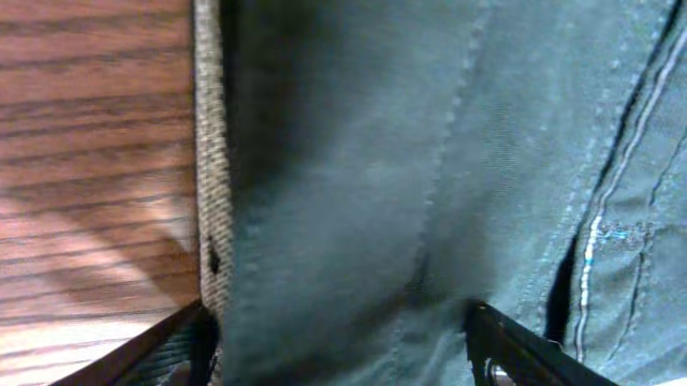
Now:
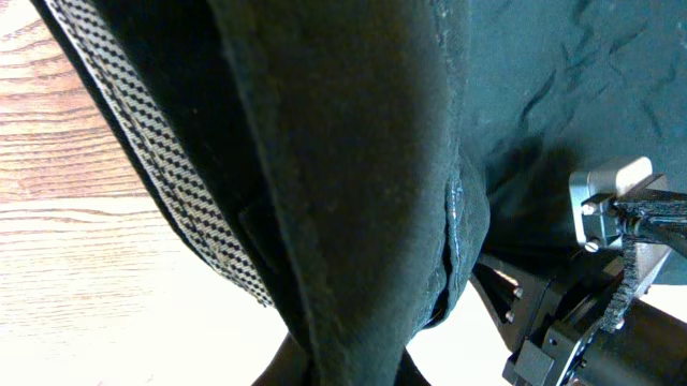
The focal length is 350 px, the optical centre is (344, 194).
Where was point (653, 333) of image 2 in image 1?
moved
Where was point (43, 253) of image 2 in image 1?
out of view
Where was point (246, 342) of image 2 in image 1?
out of view
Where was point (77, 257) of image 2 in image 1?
out of view
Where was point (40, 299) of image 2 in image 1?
out of view
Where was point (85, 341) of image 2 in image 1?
out of view
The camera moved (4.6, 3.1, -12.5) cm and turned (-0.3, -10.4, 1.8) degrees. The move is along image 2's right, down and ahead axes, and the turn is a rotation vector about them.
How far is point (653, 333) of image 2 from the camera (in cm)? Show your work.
Same point in image 1: it moved, so can't triangulate
Depth by eye ≈ 16.9 cm
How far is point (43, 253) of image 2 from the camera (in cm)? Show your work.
Same point in image 1: out of view, so can't triangulate
Depth by eye ≈ 22.1 cm
